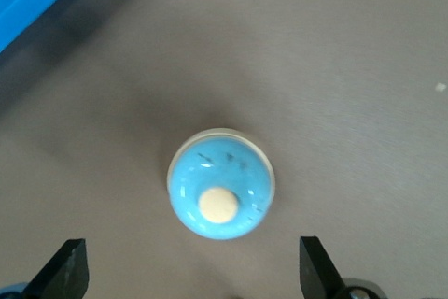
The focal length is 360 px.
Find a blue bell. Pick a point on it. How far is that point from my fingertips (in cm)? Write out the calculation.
Where the fingertips would meet: pixel (193, 244), depth ≈ 16.4 cm
Blue bell: pixel (221, 182), depth ≈ 18.8 cm
Forward = object depth - fingertip depth = 18.8 - 16.4 = 2.4 cm
Right of the fingertips ≈ 1.3 cm
Down from the fingertips ≈ -2.3 cm
Distance = √(forward² + right² + down²) = √(2.4² + 1.3² + (-2.3)²) = 3.6 cm
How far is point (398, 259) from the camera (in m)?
0.23
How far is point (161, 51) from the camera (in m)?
0.22
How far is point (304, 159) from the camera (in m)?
0.22
